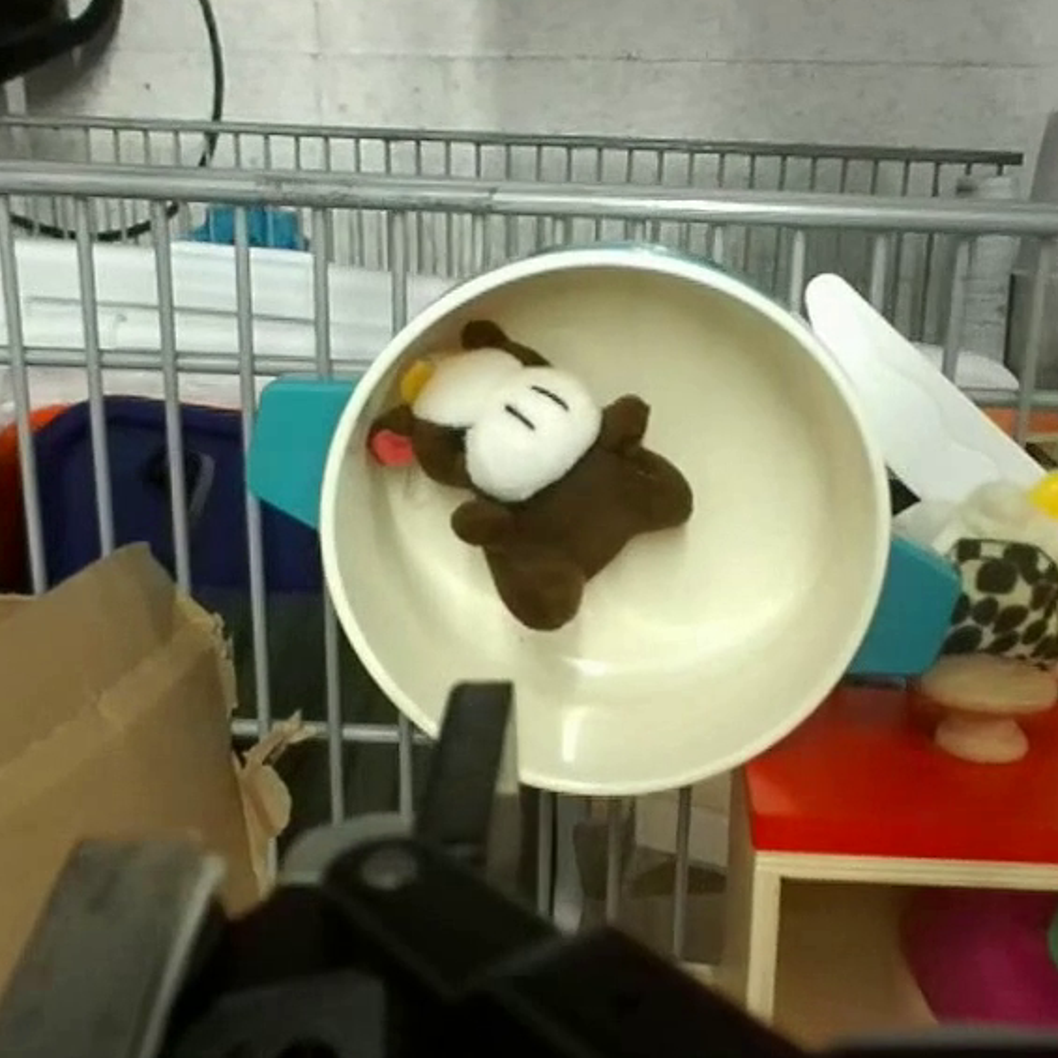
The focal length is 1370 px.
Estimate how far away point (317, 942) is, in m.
0.111
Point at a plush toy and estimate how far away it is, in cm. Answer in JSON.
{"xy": [497, 424], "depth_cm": 31.2}
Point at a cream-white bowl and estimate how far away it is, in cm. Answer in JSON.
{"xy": [697, 658], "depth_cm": 34.9}
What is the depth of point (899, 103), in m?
1.018
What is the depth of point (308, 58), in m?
1.034
